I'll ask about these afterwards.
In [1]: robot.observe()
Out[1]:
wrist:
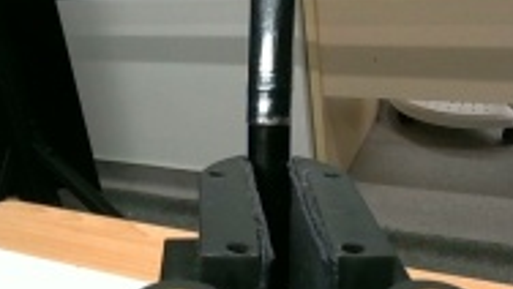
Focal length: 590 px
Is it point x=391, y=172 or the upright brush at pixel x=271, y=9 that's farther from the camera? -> Point x=391, y=172.
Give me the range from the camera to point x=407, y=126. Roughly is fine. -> About 200 centimetres from the camera.
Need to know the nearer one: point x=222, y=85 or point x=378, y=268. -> It's point x=378, y=268.
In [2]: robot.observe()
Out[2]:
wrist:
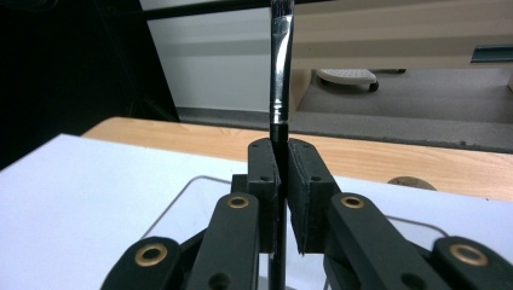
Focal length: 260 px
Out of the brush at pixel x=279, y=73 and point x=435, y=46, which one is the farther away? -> Probably point x=435, y=46.
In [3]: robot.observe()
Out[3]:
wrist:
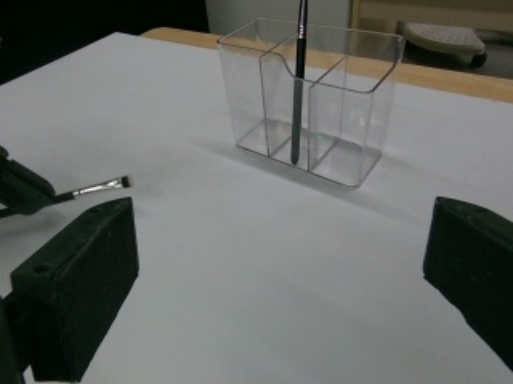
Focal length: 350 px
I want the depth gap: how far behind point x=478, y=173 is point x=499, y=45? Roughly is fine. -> About 146 centimetres.
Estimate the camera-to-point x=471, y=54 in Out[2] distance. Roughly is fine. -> 102 centimetres.
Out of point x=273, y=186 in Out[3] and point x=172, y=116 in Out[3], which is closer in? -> I'd say point x=273, y=186 in Out[3].
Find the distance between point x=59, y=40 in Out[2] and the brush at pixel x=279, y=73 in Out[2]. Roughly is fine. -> They're about 142 centimetres apart.
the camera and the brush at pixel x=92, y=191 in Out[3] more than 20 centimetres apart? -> Yes
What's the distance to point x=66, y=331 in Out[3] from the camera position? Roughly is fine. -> I'd say 6 centimetres.
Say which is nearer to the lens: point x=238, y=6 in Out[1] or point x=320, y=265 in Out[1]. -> Point x=320, y=265 in Out[1] is nearer the lens.
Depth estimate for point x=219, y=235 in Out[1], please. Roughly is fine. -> About 8 centimetres from the camera.
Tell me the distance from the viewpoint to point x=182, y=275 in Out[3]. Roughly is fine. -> About 24 centimetres from the camera.
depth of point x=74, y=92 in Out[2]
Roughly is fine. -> 121 centimetres from the camera.
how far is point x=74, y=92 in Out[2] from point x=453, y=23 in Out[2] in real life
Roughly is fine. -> Around 162 centimetres, point to point.
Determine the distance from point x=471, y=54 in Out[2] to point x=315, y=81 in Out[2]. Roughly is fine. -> Around 100 centimetres.
